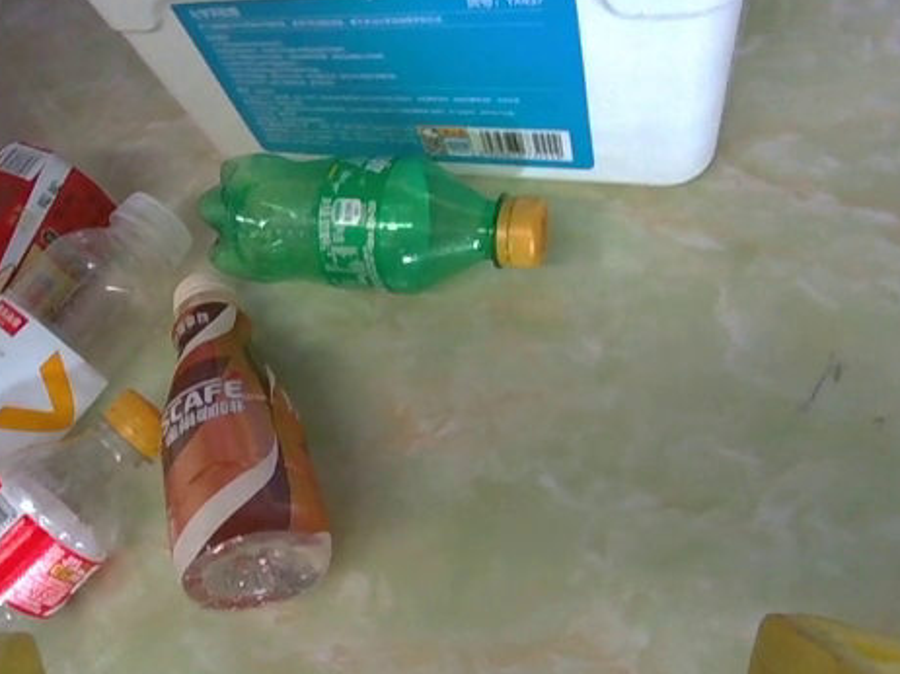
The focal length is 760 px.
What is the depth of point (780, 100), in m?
0.357
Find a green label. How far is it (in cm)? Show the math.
Pixel: (351, 191)
Edges: (349, 285), (357, 158)
Span in pixels = sqrt((357 - 349)^2 + (285 - 158)^2) = 127 px
Physical span: about 5.5 cm
Distance from the camera = focal length * physical span / span in pixels = 760 * 5.5 / 127 = 32.9 cm
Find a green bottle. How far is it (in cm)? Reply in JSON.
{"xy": [396, 224], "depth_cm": 31.9}
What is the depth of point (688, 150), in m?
0.323
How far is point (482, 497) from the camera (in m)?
0.306
